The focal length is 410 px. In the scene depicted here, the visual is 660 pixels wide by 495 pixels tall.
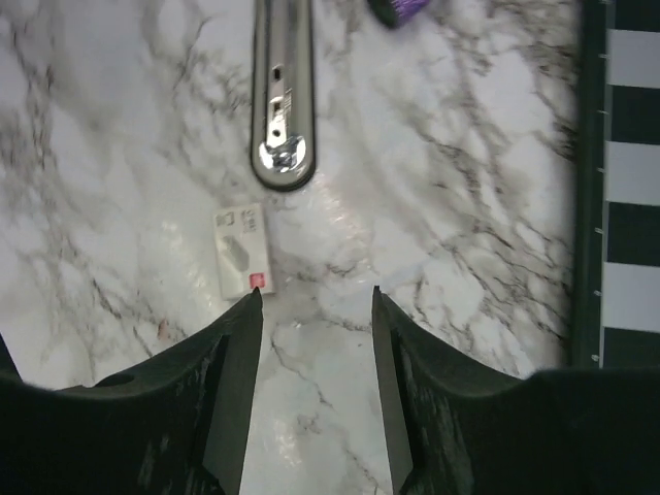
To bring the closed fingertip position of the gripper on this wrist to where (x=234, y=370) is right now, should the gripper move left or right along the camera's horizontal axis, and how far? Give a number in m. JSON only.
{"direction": "left", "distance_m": 0.020}

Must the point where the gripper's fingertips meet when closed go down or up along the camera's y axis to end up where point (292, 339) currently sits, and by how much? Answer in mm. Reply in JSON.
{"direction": "down", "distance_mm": 35}

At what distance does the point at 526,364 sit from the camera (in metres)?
0.240

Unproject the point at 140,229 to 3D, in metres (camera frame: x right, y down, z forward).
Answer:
(-0.123, -0.013, 0.257)

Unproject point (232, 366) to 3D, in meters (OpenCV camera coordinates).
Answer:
(-0.026, 0.030, 0.104)

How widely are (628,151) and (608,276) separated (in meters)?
0.075

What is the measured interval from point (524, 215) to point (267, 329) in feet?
0.571

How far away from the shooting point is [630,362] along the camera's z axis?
0.219m

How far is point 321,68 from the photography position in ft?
0.874

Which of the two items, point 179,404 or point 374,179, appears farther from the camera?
point 374,179

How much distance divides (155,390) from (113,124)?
0.834ft

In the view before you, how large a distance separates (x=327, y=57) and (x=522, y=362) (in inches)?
9.01

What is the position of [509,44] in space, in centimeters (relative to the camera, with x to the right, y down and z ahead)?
(11.7, -13.5, 26.4)

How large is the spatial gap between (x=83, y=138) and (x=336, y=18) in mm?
188

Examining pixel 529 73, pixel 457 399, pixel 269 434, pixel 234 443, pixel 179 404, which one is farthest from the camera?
pixel 529 73

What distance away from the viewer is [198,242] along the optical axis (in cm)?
25.5

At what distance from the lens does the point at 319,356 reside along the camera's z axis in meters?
0.245

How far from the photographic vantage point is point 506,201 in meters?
0.252

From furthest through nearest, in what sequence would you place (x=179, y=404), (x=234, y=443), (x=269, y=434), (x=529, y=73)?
(x=529, y=73) > (x=269, y=434) > (x=234, y=443) > (x=179, y=404)

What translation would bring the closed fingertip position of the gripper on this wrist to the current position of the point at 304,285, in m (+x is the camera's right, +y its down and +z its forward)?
(-0.011, 0.002, 0.101)

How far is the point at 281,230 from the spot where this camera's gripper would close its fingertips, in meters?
0.113

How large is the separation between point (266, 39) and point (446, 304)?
19.5cm

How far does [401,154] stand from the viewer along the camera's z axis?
0.846 ft

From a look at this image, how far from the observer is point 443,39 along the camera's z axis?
266 mm

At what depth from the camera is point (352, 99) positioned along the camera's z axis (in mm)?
263

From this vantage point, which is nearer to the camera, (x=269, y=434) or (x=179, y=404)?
(x=179, y=404)

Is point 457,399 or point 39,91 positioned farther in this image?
point 39,91
